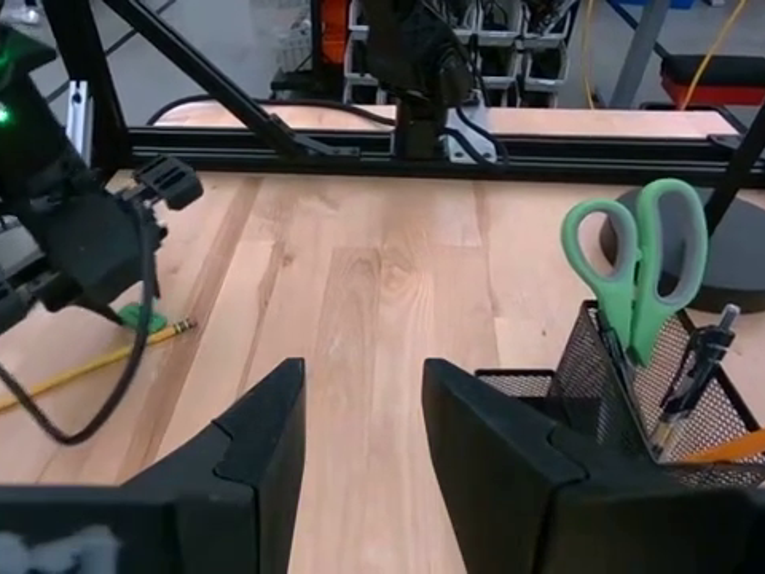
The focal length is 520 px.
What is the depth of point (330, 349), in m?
0.402
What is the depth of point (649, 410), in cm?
27.6
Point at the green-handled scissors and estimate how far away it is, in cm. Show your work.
Location: (635, 308)
Edge pixels: (594, 295), (705, 228)
Span in pixels = sqrt((705 - 594)^2 + (295 - 228)^2) = 130 px
Physical span ≈ 6.5 cm
Depth = focal length * physical span / span in pixels = 520 * 6.5 / 130 = 26.0 cm
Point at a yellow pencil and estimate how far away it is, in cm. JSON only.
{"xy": [0, 405], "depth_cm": 37.6}
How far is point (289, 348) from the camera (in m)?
0.405
